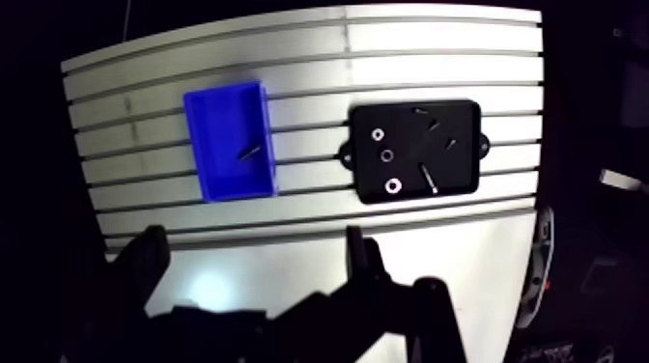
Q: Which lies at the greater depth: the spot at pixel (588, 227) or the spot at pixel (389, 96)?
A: The spot at pixel (588, 227).
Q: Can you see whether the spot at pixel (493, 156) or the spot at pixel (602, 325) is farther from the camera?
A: The spot at pixel (602, 325).
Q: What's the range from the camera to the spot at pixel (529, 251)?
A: 24.5 inches.
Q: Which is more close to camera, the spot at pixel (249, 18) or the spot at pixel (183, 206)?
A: The spot at pixel (249, 18).
